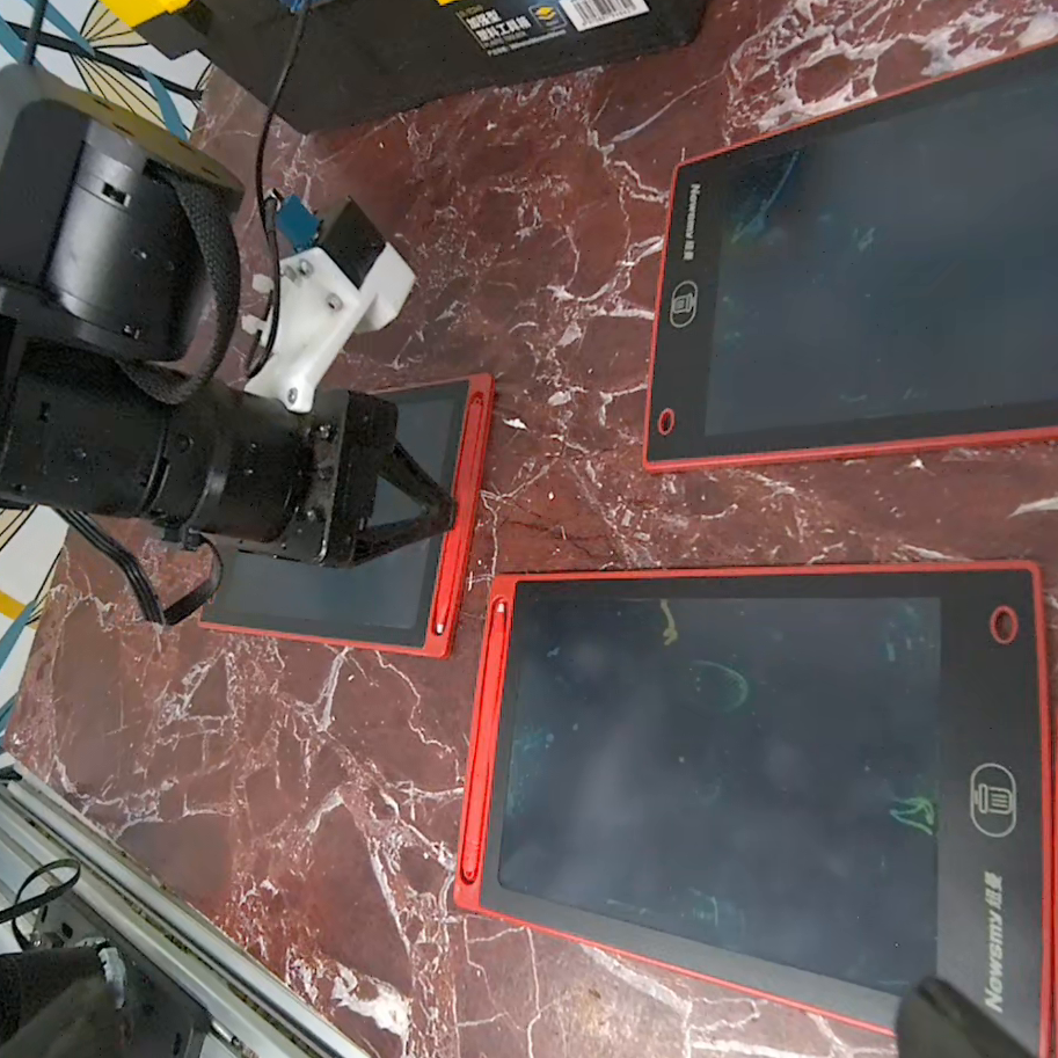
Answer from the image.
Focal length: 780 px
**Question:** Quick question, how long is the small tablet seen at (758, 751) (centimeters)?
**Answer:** 22.3 cm

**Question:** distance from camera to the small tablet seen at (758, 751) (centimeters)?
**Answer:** 29.1 cm

